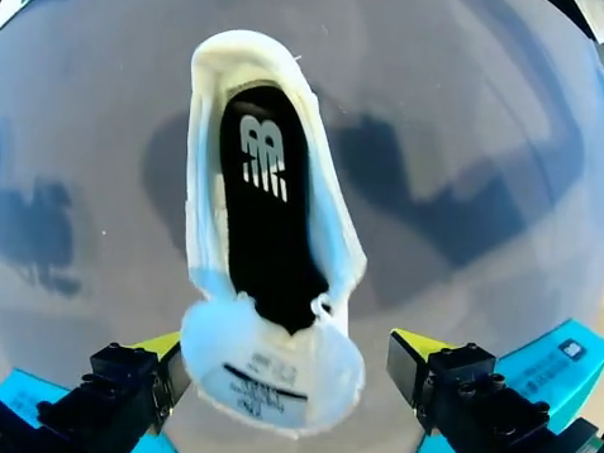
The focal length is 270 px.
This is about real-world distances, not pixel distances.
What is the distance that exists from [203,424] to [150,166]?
1.046 ft

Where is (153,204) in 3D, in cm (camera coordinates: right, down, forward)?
(-13.0, -2.0, 21.0)

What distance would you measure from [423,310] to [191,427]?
0.331 metres

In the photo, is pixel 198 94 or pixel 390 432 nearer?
pixel 198 94

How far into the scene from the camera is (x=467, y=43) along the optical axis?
0.204 metres

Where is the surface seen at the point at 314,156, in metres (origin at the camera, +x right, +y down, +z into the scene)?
(0.006, -0.035, 0.132)

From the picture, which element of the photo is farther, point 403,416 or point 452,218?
point 403,416

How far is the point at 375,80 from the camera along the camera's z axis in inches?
8.14

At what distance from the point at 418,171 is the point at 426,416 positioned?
206 mm

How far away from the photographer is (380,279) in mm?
241

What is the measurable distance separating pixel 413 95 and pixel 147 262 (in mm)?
292

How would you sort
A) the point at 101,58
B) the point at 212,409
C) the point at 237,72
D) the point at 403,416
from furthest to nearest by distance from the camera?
the point at 403,416 > the point at 212,409 > the point at 101,58 > the point at 237,72

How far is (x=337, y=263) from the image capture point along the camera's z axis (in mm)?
130

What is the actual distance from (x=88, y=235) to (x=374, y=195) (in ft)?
0.925

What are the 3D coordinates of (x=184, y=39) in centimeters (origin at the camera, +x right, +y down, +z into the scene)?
(-10.6, -17.2, 18.4)

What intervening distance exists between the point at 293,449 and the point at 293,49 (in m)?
0.481

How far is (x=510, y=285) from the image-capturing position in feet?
0.862

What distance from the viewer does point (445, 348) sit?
0.266ft

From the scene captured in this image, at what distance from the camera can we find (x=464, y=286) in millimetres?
253

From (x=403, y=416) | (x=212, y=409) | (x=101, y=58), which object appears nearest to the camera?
(x=101, y=58)

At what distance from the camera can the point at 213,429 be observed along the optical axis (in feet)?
0.872

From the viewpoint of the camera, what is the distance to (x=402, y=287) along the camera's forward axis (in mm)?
245

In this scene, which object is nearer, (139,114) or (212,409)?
(139,114)
